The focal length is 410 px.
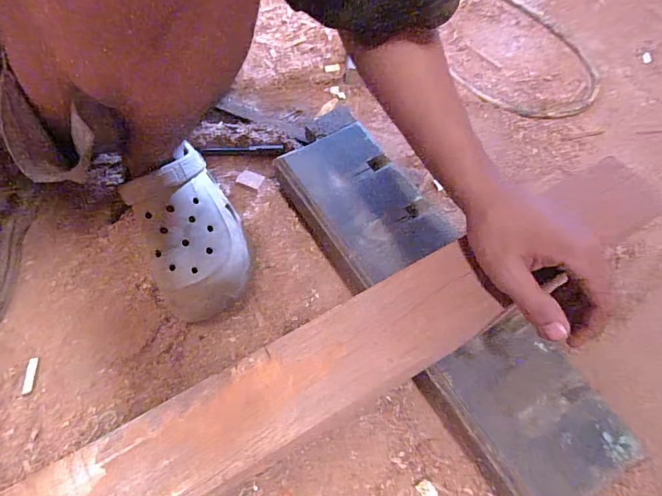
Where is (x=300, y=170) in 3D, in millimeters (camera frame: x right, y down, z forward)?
(-40, -94, 510)

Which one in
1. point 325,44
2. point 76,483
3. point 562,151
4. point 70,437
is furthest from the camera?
point 325,44

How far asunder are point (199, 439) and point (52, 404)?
25.7cm

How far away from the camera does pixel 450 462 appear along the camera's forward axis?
0.395 metres

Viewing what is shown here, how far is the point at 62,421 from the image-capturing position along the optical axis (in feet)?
1.299

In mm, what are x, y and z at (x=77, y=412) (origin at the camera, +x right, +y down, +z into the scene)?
(-264, 171, 402)

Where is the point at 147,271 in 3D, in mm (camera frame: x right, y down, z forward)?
(-224, 29, 486)

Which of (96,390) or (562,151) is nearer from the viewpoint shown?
(96,390)

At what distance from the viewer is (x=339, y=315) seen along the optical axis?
306mm

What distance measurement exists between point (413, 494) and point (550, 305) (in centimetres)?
22.8

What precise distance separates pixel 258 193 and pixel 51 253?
272 millimetres

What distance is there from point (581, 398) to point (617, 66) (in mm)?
586

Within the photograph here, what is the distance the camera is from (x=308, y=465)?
15.58 inches

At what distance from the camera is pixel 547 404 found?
390 millimetres

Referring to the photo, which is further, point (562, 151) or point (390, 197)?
point (562, 151)

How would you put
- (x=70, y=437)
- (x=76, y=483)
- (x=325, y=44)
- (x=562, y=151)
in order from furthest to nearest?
(x=325, y=44) > (x=562, y=151) > (x=70, y=437) > (x=76, y=483)

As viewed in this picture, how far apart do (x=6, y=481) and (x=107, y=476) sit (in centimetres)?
23.0

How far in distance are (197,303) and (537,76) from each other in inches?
24.57

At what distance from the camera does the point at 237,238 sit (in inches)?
17.93

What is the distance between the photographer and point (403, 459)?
0.398 m

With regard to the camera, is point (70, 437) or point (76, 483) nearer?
point (76, 483)

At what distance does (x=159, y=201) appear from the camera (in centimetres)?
42.8

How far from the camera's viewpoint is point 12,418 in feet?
1.292
